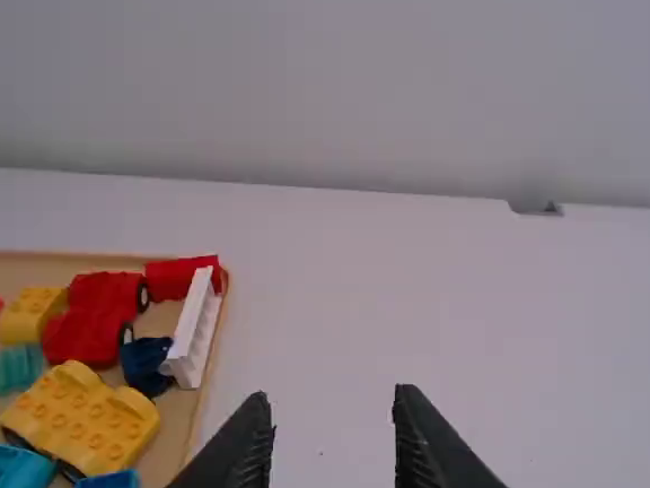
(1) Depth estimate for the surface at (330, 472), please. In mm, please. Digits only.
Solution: 294
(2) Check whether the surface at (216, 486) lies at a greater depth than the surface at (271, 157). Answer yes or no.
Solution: No.
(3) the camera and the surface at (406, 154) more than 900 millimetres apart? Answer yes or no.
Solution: No.
